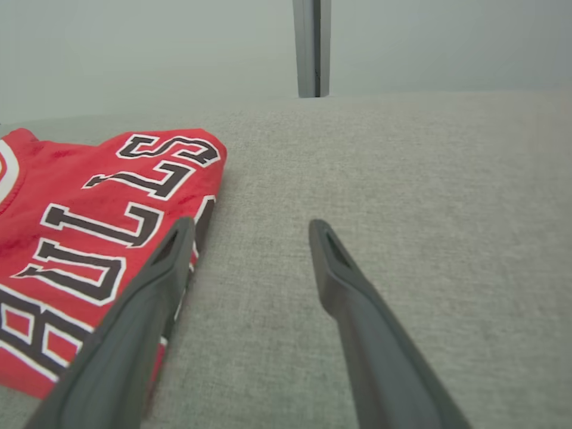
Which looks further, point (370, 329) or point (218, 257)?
point (218, 257)

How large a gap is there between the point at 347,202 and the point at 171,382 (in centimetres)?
13.5

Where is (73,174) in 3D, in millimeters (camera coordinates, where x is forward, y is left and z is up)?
(171, 137, 26)

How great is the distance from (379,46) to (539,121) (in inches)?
14.53

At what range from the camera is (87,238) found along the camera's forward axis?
142 mm

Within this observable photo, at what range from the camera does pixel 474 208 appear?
6.93 inches

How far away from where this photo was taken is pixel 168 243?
0.09m

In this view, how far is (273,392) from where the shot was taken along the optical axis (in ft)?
0.37

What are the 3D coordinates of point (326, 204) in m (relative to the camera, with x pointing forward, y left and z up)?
(0.185, -0.025, 0.006)

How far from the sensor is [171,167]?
0.17 meters

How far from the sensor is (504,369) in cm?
11.6

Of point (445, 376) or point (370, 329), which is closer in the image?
point (370, 329)

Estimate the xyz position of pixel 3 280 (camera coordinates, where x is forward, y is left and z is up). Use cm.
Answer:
(12.1, 13.5, -3.2)

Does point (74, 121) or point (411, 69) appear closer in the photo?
point (74, 121)

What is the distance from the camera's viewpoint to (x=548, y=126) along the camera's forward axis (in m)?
0.24

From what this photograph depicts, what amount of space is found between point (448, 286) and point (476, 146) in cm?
13.4

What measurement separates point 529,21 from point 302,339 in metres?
0.63

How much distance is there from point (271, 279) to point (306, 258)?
2.2 centimetres

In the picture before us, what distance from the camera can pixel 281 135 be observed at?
259 millimetres

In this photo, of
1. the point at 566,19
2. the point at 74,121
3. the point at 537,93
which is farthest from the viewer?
the point at 566,19

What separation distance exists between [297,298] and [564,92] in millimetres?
345

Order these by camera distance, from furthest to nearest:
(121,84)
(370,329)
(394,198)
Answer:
(121,84) → (394,198) → (370,329)

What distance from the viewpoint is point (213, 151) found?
184mm
